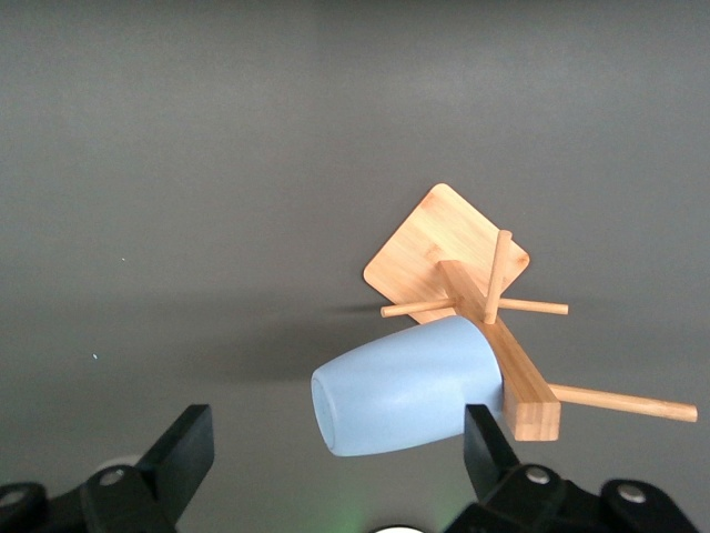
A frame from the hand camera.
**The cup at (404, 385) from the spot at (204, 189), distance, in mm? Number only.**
415

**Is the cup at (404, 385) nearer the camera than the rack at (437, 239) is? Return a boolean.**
True

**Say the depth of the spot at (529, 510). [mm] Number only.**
92

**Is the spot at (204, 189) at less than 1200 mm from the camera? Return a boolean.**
True

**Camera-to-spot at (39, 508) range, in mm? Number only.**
97

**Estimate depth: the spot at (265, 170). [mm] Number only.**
545

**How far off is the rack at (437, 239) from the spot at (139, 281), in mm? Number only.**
407

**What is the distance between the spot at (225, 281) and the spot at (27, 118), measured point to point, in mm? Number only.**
322

